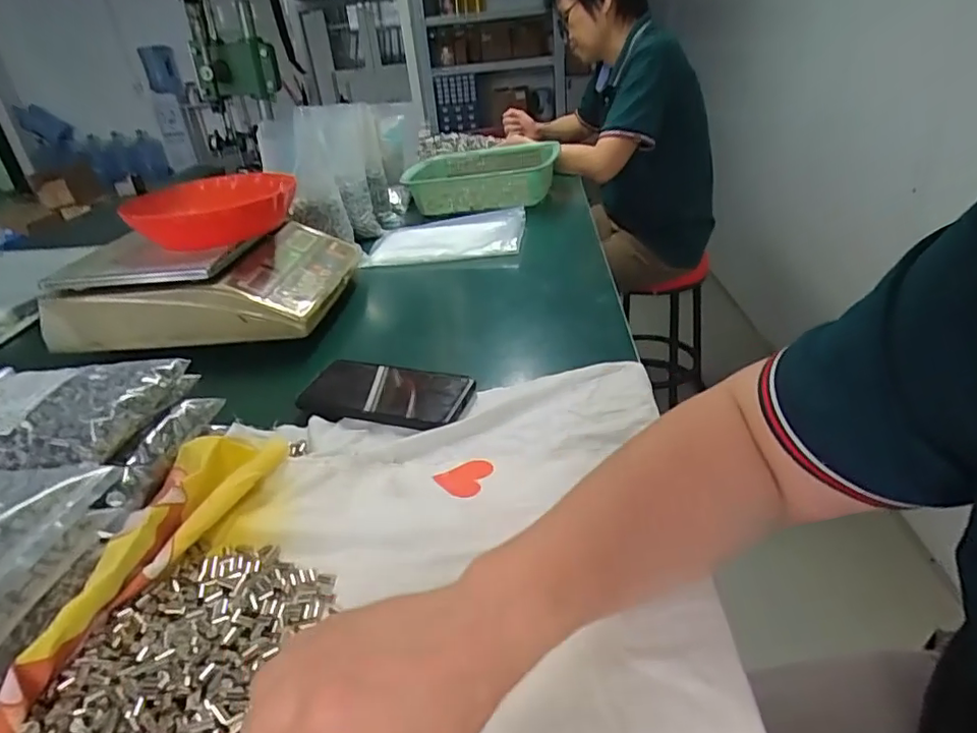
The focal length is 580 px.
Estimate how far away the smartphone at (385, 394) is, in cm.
55.9
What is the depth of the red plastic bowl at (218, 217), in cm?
78.1
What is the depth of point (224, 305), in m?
0.72
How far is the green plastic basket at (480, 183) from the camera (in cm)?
114.6
